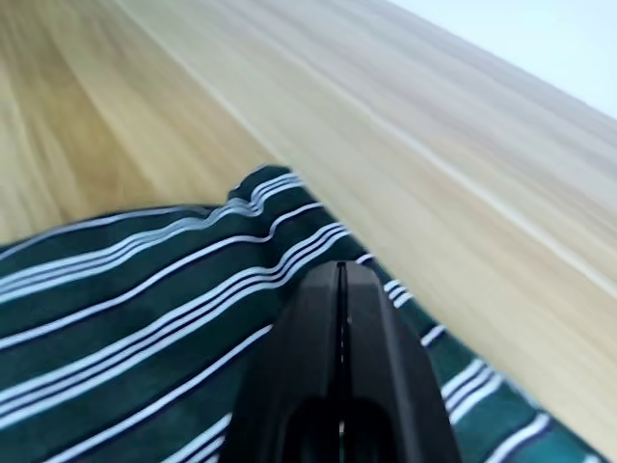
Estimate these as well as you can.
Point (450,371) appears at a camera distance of one hundred twenty-seven millimetres.
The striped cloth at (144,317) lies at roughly one hundred twenty-five millimetres from the camera.
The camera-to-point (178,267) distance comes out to one hundred thirty-nine millimetres.
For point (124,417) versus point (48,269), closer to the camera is point (124,417).
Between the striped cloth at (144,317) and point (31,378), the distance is forty-one millimetres.
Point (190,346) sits one hundred twenty-four millimetres from the camera.
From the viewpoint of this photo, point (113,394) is one hundred five millimetres away.
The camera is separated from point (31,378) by one hundred five millimetres.
